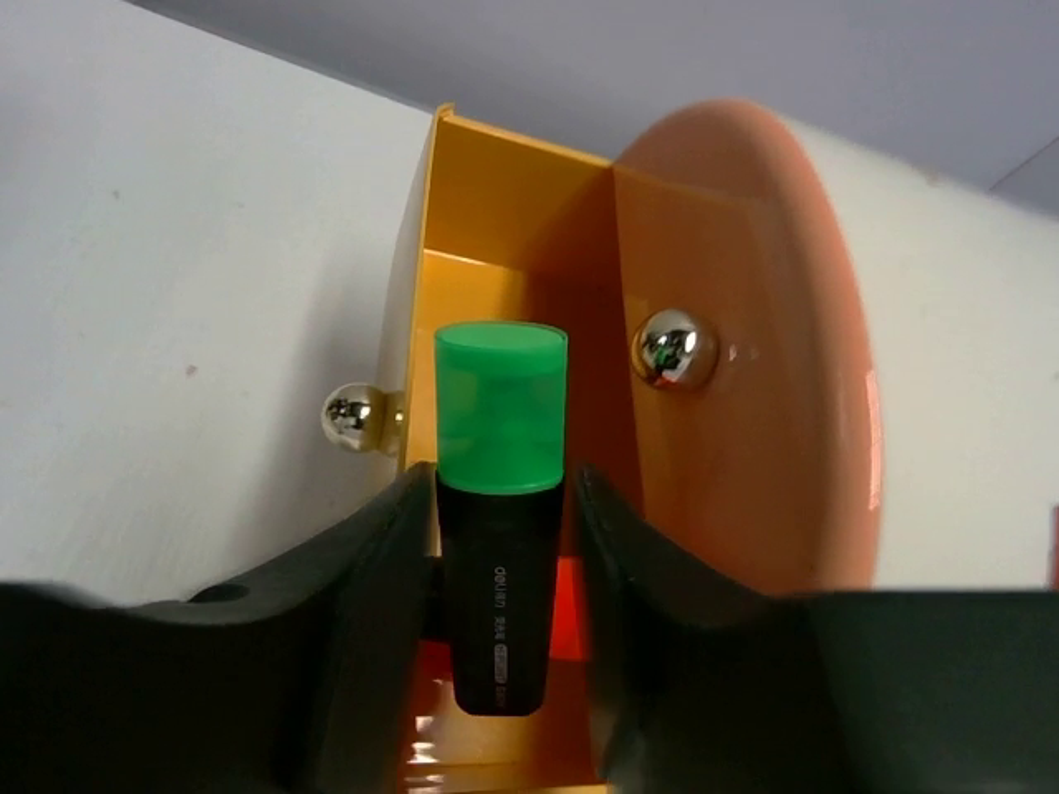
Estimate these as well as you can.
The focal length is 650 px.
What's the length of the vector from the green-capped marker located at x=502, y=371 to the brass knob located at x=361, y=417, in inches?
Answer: 3.8 inches
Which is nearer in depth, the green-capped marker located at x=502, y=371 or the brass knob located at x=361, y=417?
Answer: the green-capped marker
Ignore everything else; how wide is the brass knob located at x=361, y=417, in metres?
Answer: 0.021 metres
